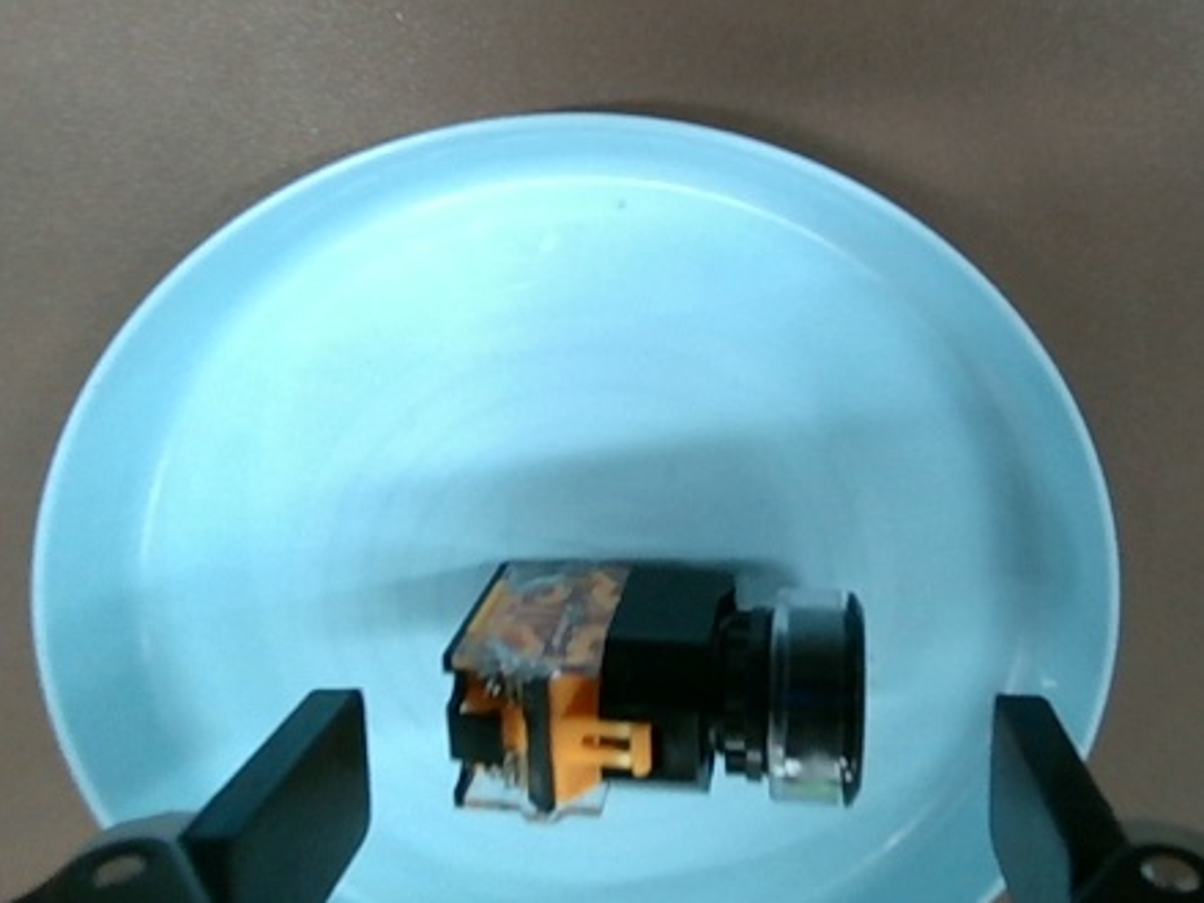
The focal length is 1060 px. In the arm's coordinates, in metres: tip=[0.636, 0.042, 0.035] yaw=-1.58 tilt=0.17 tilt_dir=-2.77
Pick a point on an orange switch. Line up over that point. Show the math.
Orange switch: pixel (658, 682)
Where the gripper would land: (678, 748)
Error right in the image ≈ -0.002 m
Error up in the image ≈ 0.010 m
Image right, in the arm's axes = (cos(yaw), sin(yaw)) = (cos(-1.58), sin(-1.58)) = (-0.009, -1.000)
Image up, in the arm's axes = (-sin(yaw), cos(yaw)) = (1.000, -0.009)
Move = error right × image right + error up × image up = -0.002 × (-0.009, -1.000) + 0.010 × (1.000, -0.009) = (0.010, 0.002) m
Target = tip + move = (0.636, 0.042) + (0.010, 0.002) = (0.646, 0.044) m
Length of the move = √(0.010² + 0.002²) = 0.010 m
Already lined up (within 0.02 m)? 0.010 < 0.02, so yes
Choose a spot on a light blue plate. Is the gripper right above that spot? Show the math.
Light blue plate: pixel (545, 340)
Where the gripper would land: (678, 748)
Error right in the image ≈ -0.021 m
Error up in the image ≈ 0.058 m
Image right, in the arm's axes = (cos(yaw), sin(yaw)) = (cos(-1.58), sin(-1.58)) = (-0.009, -1.000)
Image up, in the arm's axes = (-sin(yaw), cos(yaw)) = (1.000, -0.009)
Move = error right × image right + error up × image up = -0.021 × (-0.009, -1.000) + 0.058 × (1.000, -0.009) = (0.058, 0.020) m
Target = tip + move = (0.636, 0.042) + (0.058, 0.020) = (0.694, 0.062) m
Length of the move = √(0.058² + 0.020²) = 0.061 m
Lined up (within 0.02 m)? 0.061 ≥ 0.02, so no
